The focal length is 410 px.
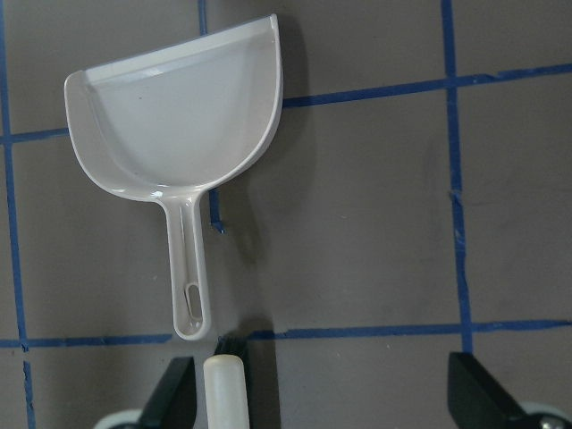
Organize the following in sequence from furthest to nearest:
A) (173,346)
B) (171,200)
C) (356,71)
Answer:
(173,346)
(356,71)
(171,200)

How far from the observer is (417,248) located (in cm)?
41.3

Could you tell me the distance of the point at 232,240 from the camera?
443 millimetres

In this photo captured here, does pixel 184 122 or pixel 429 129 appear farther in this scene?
pixel 184 122

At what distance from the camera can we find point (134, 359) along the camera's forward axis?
1.528 ft

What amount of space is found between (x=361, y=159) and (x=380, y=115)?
0.155ft

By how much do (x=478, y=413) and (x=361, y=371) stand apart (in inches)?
12.63

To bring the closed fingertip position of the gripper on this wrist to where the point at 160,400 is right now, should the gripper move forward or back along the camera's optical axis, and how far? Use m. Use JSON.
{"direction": "back", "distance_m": 0.045}

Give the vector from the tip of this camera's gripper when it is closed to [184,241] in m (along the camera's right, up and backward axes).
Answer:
(-0.113, 0.031, -0.238)

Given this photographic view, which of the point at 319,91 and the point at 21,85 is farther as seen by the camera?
the point at 21,85

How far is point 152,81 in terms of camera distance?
441 mm

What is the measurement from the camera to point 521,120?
0.395 m

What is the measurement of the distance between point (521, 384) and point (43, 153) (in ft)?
1.864

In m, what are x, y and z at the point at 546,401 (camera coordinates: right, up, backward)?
(0.248, -0.185, -0.399)

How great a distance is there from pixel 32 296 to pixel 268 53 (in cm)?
38.8

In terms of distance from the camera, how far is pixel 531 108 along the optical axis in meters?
0.393

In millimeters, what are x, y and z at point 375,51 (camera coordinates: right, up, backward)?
(84, 160, -413)

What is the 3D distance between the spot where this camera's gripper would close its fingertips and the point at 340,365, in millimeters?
290

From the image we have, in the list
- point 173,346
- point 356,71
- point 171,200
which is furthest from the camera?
point 173,346

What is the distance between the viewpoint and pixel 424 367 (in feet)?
1.364

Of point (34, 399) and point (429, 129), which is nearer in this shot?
point (429, 129)

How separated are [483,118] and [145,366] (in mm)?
444

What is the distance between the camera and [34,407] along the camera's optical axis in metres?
0.488

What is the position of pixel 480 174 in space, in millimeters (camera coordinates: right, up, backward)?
(184, 36, -402)

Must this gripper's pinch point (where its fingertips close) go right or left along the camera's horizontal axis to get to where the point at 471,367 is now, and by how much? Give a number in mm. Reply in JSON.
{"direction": "right", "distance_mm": 47}

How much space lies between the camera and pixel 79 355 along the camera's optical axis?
47.6 centimetres

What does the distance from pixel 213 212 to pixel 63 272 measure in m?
0.195
